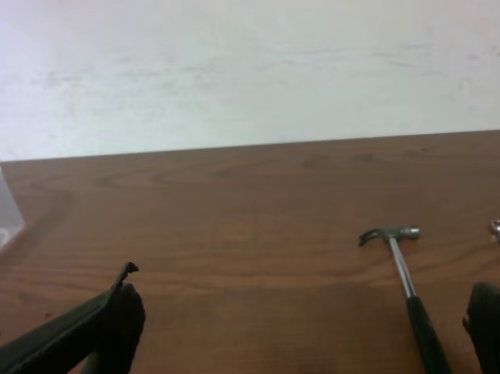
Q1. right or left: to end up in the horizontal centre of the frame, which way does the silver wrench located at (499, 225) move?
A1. left

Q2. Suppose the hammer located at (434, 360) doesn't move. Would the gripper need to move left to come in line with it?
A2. no

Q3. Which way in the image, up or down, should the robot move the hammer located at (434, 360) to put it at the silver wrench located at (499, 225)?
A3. up

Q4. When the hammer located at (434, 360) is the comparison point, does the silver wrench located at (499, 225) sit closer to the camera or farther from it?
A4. farther

